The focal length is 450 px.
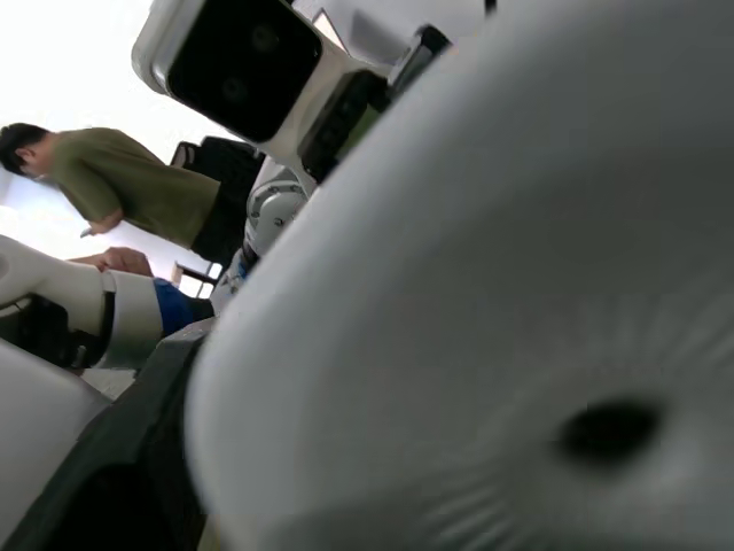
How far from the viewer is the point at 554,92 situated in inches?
1.91

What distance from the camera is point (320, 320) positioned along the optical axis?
55 mm

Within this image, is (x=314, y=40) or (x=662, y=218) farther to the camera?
(x=314, y=40)

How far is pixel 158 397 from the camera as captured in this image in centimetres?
6.8

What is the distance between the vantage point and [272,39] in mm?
130

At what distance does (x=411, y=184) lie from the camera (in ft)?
0.173

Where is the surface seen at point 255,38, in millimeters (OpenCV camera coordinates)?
(-33, -70, 128)

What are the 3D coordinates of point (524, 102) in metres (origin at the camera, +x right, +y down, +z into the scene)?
(0.018, -0.020, 0.049)

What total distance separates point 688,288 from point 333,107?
0.367 feet

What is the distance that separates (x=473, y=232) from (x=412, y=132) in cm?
1.5

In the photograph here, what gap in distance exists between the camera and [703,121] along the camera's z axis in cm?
4.6

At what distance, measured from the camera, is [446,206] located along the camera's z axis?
5.2 centimetres

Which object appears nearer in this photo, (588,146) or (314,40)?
(588,146)

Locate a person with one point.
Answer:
(125, 189)

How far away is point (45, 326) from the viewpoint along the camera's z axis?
0.839ft

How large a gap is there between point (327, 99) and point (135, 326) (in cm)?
21.4

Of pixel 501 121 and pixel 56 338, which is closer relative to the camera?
pixel 501 121
